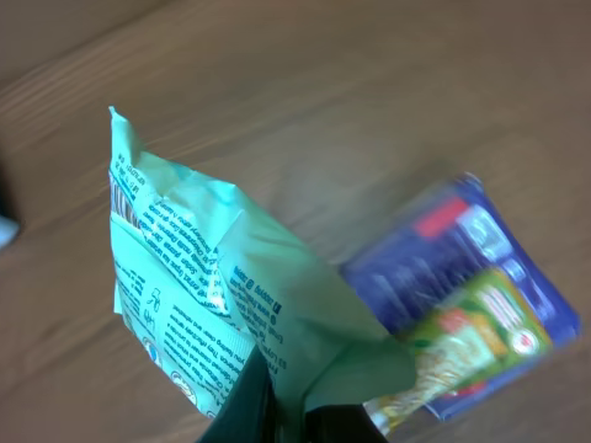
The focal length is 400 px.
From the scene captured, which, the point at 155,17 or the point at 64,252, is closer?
the point at 64,252

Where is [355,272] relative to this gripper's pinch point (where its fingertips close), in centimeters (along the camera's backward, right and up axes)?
(-19.3, 4.4, -0.2)

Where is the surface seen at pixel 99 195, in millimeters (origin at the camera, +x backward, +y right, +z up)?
(-377, -187, 25)

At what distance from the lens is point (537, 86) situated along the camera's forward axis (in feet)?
1.146

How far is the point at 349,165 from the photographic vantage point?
35.5 cm

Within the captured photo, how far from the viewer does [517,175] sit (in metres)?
0.338

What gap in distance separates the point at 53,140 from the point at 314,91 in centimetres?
26.1

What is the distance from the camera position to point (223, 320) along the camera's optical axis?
9.6 cm

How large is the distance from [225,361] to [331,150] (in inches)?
11.22

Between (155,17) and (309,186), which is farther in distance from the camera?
(155,17)

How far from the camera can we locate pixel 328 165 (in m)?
0.358

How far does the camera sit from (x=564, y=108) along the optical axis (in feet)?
1.128

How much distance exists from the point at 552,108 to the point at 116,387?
1.477 ft

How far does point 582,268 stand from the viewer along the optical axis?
0.320 m

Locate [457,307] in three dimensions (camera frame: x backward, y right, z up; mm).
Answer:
(-245, 99, -52)

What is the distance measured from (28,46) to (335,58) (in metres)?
0.298

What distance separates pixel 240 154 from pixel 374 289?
17.7cm

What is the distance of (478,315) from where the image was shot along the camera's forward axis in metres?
0.238

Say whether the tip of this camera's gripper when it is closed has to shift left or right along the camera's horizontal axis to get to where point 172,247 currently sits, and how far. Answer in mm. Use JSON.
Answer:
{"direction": "left", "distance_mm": 31}

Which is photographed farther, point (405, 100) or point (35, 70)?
point (35, 70)

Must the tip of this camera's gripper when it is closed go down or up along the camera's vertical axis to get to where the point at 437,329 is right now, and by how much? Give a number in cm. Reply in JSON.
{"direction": "down", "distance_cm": 3.1}

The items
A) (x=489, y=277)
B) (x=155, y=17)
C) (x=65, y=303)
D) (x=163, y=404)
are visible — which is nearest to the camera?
(x=489, y=277)

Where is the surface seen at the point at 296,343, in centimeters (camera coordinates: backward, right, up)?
(-7.9, 0.0, -2.4)

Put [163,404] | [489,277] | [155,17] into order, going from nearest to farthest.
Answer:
1. [489,277]
2. [163,404]
3. [155,17]

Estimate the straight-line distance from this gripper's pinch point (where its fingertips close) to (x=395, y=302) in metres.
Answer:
0.190

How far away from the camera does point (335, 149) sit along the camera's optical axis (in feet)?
1.180

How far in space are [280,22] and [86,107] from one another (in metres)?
0.209
